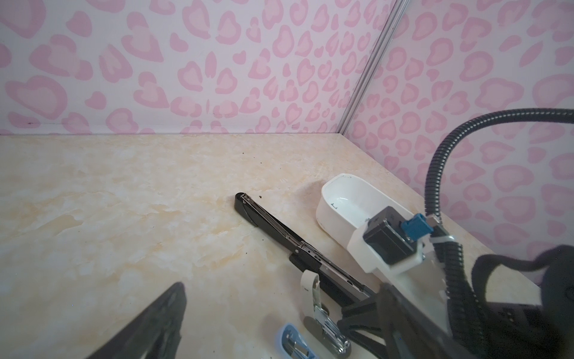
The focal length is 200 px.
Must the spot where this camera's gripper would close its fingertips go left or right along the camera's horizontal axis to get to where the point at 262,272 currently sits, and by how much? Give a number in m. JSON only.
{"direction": "left", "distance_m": 0.025}

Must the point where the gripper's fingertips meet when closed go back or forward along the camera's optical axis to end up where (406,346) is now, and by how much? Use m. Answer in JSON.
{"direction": "back", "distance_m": 0.018}

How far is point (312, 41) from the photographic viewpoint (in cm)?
60.1

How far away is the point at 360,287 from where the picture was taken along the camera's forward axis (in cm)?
29.8

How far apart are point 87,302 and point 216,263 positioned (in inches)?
5.49

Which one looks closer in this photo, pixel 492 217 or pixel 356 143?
pixel 492 217

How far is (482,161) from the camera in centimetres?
58.4

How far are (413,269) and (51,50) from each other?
611mm

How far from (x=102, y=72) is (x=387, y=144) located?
2.846ft

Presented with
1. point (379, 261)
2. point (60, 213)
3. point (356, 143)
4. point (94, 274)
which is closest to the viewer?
point (379, 261)

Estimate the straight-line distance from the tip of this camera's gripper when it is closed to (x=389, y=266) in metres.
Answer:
0.11

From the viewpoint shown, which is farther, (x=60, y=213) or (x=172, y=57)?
(x=172, y=57)

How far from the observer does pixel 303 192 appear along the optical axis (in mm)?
480

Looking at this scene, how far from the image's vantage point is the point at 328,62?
2.221ft

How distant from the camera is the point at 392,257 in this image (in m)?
0.16

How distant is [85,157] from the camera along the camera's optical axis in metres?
0.36

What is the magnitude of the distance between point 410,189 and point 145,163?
0.76 m

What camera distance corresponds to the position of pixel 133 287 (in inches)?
9.45

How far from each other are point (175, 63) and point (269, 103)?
0.28 metres

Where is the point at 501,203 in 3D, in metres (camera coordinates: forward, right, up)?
(0.563, 0.625, -0.065)

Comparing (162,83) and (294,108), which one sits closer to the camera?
(162,83)

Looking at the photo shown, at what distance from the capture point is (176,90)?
1.583 feet

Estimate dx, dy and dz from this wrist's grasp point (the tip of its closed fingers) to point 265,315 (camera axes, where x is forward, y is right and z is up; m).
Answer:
(0.166, -0.017, -0.114)

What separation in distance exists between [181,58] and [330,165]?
47.0 cm

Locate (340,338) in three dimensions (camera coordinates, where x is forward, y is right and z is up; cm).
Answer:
(25.0, 7.7, -18.6)

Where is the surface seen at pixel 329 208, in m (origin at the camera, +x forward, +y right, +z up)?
(0.368, 0.092, -0.050)

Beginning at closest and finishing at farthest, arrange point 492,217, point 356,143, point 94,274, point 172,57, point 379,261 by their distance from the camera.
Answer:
point 379,261, point 94,274, point 172,57, point 492,217, point 356,143
